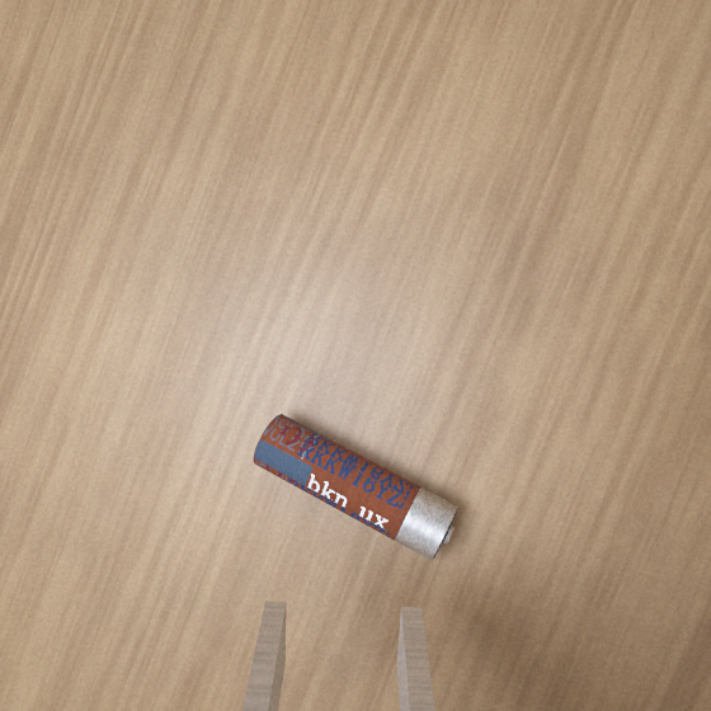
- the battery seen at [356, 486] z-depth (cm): 15.4
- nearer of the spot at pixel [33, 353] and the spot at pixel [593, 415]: spot at pixel [593, 415]
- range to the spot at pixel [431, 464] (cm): 16.5
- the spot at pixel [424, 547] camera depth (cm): 15.1
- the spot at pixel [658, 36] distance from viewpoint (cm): 15.8
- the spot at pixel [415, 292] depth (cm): 16.7
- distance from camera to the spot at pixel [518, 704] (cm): 15.8
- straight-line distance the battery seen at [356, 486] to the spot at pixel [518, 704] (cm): 6.7
